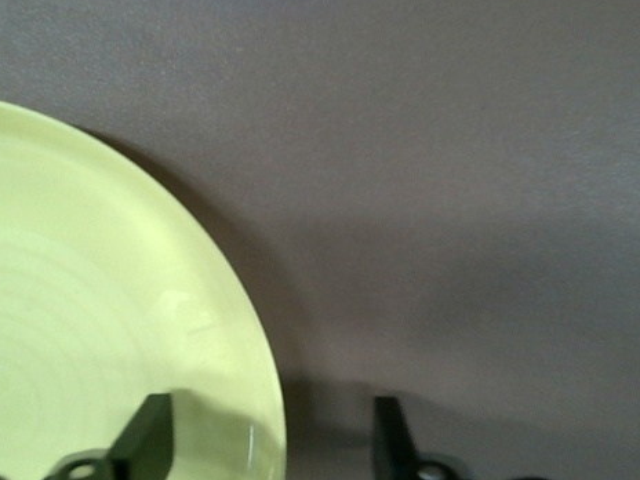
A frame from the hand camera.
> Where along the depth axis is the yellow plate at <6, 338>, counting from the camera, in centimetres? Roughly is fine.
15
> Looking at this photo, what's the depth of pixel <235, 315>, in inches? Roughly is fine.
5
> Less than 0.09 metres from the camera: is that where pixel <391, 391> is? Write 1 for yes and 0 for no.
0
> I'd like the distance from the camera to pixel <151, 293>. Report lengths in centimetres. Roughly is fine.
14
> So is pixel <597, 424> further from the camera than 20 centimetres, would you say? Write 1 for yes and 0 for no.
0
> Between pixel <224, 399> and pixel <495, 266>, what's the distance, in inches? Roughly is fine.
3
